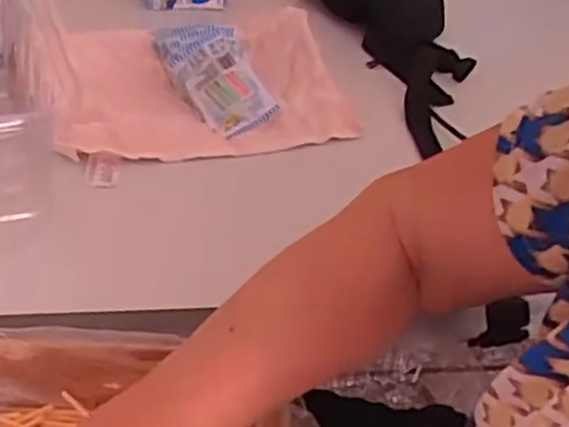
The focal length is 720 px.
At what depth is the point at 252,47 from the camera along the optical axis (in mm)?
772

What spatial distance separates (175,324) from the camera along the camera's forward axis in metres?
0.512

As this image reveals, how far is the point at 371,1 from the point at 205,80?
1.233 ft

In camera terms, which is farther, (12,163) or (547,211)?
(12,163)

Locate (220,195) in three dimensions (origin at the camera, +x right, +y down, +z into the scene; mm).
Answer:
(-61, -17, 662)

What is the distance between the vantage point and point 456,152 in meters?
0.388

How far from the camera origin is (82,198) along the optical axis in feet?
1.976

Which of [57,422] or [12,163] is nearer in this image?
[57,422]

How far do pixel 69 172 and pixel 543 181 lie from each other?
41.1 cm

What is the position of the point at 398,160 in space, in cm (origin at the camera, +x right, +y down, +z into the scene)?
(10.8, -5.2, 71.4)

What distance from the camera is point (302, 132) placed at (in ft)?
2.268

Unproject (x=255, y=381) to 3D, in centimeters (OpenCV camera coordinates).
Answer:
(-1.6, 8.6, 37.7)

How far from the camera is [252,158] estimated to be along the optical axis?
0.667 metres

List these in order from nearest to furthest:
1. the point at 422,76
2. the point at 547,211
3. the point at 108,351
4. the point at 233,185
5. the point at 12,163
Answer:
1. the point at 547,211
2. the point at 108,351
3. the point at 12,163
4. the point at 233,185
5. the point at 422,76

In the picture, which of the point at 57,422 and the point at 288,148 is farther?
the point at 288,148

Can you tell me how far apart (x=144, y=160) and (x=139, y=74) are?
13.4cm

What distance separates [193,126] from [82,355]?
0.309 metres

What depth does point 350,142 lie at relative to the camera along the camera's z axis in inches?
27.78

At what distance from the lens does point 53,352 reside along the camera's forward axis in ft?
1.453

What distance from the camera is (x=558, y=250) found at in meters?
0.330

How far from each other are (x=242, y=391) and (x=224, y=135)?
0.345 meters

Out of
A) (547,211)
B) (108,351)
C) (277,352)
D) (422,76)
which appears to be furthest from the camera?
(422,76)

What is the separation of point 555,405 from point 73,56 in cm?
54.6
